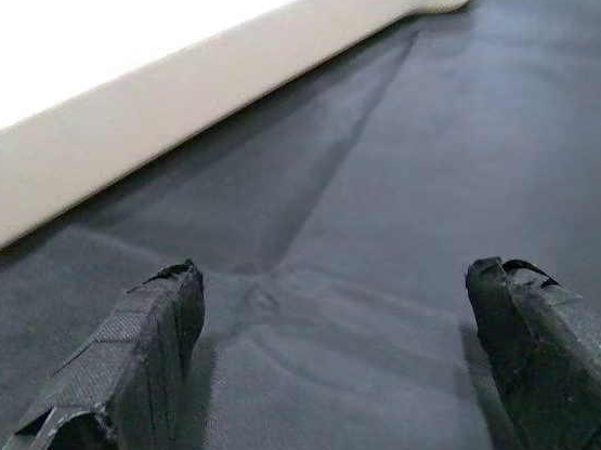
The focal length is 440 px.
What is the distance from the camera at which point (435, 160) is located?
0.177 meters

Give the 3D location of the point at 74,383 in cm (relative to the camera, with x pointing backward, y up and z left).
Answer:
(-6.0, -2.2, 3.2)

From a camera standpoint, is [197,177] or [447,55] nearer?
[197,177]

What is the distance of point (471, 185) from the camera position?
164 millimetres

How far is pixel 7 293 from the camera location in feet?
0.455

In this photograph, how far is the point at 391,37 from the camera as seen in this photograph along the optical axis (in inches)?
10.19

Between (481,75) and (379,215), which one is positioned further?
(481,75)

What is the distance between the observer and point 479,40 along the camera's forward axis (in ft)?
0.835

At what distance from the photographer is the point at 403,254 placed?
13.9 cm

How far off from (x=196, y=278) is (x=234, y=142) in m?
0.106

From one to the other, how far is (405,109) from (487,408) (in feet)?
0.468

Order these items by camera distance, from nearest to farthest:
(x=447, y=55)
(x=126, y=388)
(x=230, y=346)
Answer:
(x=126, y=388) → (x=230, y=346) → (x=447, y=55)

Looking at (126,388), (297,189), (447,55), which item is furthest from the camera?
(447,55)

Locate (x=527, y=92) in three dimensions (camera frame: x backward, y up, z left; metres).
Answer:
(-0.212, 0.064, -0.111)

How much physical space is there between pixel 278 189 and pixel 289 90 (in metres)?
0.074

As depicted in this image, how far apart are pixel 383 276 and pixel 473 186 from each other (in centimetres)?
5.9

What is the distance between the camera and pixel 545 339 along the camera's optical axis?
0.236 feet

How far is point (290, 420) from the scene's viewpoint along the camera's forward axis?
102 mm

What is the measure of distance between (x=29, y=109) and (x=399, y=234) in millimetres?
123

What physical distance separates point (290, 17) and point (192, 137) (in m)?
0.068

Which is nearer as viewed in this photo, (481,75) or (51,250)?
(51,250)

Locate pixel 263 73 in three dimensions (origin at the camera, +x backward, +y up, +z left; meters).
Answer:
(-0.190, 0.066, 0.016)

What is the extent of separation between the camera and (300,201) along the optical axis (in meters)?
0.163
